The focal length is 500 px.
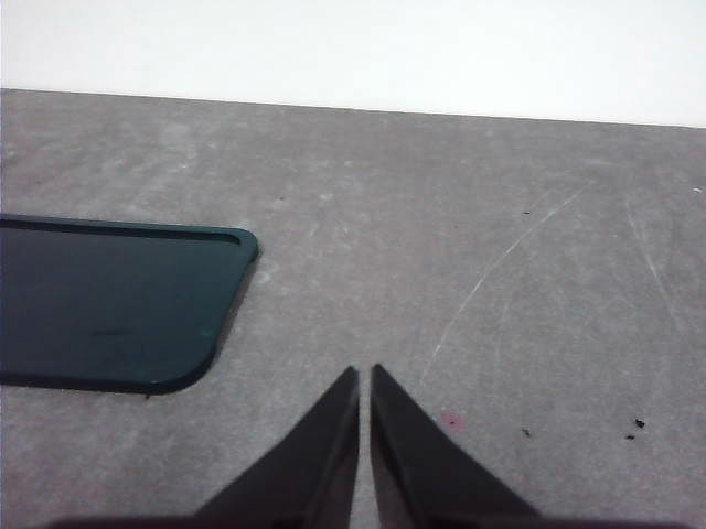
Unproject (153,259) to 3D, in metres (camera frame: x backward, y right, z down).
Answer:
(-0.360, -0.150, -0.003)

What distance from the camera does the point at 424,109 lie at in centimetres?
69.4

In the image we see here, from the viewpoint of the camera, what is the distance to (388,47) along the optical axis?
25.70 inches

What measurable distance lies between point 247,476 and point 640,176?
579mm

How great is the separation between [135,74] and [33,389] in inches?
21.69

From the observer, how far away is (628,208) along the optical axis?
47.7 cm

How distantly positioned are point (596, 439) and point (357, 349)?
0.134m

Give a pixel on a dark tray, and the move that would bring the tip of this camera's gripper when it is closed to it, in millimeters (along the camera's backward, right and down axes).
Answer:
(105, 303), offset (-194, -164, -4)

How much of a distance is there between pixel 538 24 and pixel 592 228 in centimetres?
33.3

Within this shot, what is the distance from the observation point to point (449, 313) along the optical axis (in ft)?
1.085

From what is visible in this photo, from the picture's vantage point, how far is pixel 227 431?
246 millimetres

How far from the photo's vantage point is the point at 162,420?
250 mm

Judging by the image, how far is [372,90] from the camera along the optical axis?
68.4cm

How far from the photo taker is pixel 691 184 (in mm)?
531

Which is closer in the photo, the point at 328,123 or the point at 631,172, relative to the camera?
the point at 631,172

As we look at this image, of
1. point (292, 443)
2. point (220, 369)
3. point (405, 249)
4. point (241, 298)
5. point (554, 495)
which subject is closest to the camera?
point (292, 443)

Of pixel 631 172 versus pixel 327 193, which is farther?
pixel 631 172

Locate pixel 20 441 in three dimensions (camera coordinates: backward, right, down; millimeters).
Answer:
(-236, -162, 85)
